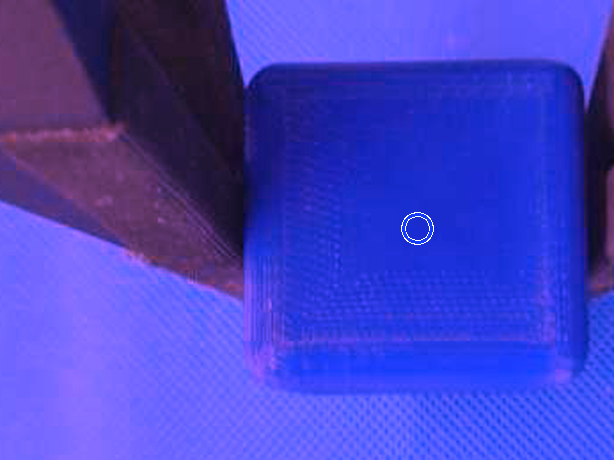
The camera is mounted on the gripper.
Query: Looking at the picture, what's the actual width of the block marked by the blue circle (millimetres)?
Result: 39 millimetres.
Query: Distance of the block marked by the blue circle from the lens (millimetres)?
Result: 128 millimetres.
